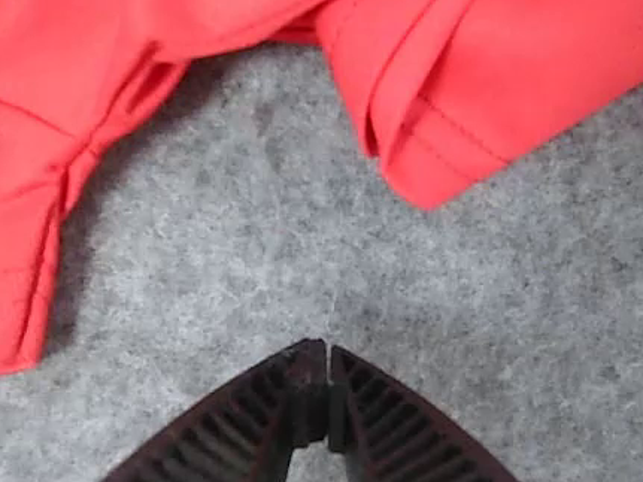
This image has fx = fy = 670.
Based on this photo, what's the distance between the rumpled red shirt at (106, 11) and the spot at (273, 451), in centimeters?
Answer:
9.1 centimeters
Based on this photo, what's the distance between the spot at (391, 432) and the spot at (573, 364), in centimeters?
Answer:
5.3 centimeters
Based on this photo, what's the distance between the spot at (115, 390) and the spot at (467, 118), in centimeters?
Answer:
8.8 centimeters
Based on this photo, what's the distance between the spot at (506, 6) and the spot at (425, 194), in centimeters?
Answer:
3.6 centimeters
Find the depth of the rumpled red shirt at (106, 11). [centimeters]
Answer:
13.5 centimeters
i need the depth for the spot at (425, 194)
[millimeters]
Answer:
127 millimeters
